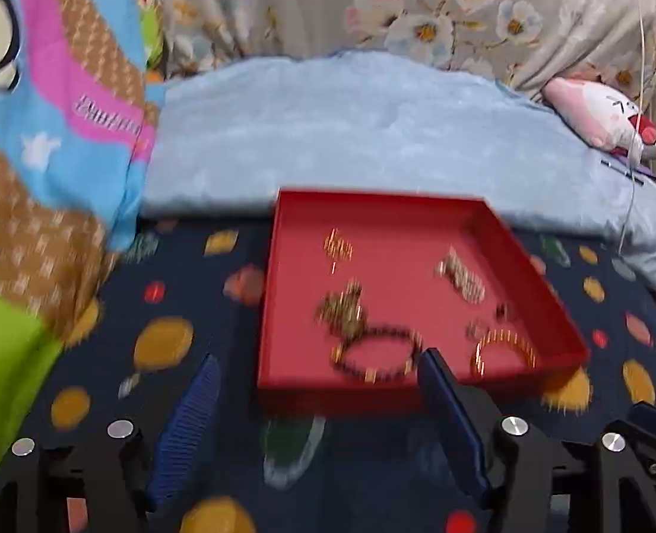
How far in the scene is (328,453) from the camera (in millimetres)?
213

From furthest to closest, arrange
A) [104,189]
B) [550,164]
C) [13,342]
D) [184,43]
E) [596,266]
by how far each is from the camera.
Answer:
1. [184,43]
2. [550,164]
3. [596,266]
4. [104,189]
5. [13,342]

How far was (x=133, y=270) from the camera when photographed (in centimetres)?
33.8

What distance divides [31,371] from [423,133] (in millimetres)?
659

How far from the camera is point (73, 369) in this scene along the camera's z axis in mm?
235

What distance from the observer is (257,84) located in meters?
0.81

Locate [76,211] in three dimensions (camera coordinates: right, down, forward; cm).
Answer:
(-25.9, -5.6, 31.1)

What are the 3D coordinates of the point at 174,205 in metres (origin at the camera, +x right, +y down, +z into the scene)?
(-0.174, -0.069, 0.386)

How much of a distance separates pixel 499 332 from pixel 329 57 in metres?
1.00

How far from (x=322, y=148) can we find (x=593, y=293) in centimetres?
41.4

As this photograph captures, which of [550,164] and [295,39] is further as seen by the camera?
[295,39]

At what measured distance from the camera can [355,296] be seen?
1.070 feet

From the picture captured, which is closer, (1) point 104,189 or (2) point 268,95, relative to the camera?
(1) point 104,189

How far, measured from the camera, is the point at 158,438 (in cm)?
7.0

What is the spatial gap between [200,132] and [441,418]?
0.55m

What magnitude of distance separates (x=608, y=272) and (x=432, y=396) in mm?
464

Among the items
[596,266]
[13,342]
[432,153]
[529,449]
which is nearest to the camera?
[529,449]

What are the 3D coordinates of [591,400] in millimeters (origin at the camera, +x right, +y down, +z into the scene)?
(230, 117, 241)

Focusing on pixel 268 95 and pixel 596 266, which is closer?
pixel 596 266

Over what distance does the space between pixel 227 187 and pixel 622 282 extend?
1.749ft

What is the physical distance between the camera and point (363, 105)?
0.71 metres

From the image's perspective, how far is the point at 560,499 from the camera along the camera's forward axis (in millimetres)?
178

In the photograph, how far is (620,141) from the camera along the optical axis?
76.7cm
